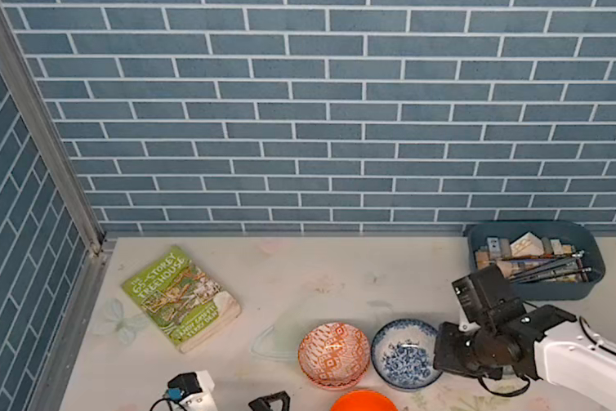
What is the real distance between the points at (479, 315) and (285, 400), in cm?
28.1
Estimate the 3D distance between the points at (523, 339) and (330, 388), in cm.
38.0
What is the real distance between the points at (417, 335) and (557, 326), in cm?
33.8
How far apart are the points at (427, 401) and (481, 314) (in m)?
0.289
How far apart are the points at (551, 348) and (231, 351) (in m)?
0.604
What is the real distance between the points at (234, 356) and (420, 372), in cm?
33.0
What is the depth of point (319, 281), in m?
1.159
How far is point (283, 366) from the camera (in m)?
1.037
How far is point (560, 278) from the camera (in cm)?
113.9
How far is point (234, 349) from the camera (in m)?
1.061
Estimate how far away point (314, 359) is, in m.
0.999
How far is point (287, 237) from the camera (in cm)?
125.6
